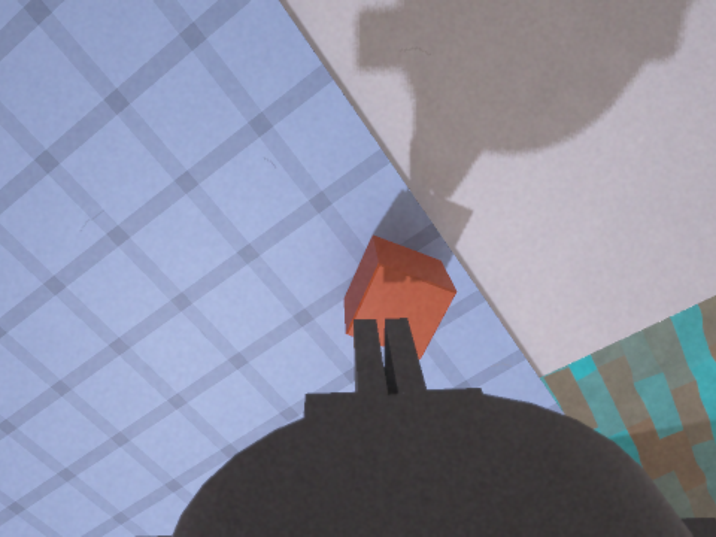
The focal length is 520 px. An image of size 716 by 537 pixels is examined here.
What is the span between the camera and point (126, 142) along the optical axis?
0.171 meters

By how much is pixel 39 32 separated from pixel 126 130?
0.120 feet

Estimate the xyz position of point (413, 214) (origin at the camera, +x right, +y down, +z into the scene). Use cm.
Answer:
(2.0, -1.9, 18.6)

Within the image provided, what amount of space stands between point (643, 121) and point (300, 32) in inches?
4.68

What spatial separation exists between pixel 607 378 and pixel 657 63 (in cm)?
105.0

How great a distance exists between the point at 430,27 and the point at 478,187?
0.055 meters

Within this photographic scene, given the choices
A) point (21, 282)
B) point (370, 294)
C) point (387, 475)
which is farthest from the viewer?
point (21, 282)

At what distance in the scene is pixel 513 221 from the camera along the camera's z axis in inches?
7.57

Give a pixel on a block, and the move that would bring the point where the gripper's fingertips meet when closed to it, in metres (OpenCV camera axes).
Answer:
(399,291), offset (0.007, -0.015, 0.025)

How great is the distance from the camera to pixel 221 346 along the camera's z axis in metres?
0.204

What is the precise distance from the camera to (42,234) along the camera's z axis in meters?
0.182

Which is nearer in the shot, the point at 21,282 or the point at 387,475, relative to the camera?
the point at 387,475

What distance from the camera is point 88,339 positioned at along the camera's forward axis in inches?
7.86

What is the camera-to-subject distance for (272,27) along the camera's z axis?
16.0 centimetres

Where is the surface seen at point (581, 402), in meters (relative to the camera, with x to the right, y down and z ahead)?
(0.469, 0.282, 1.112)

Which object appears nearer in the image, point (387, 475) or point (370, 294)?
point (387, 475)

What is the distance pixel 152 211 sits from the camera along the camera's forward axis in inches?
7.12

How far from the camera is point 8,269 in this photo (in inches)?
7.35
